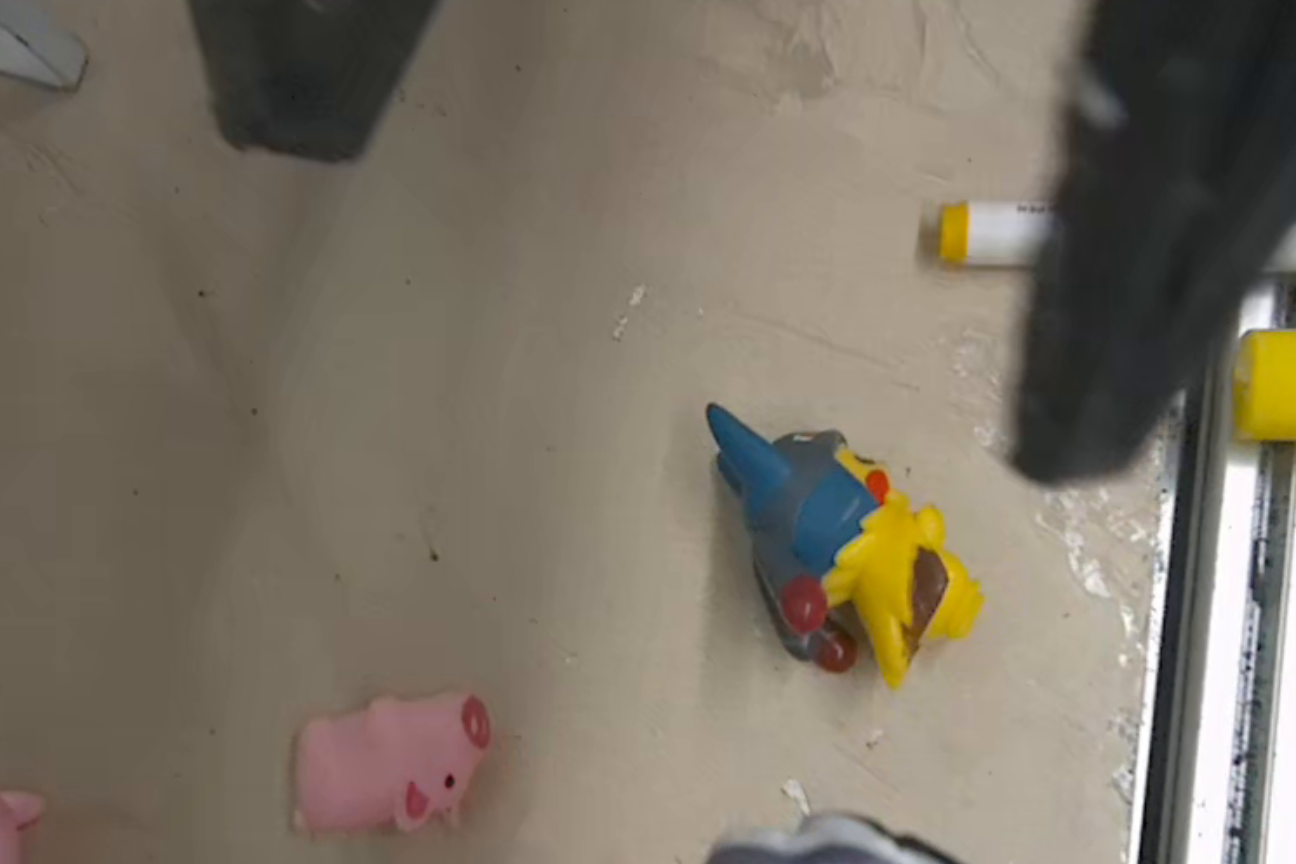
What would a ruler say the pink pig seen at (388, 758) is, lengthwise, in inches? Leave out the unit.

1.7

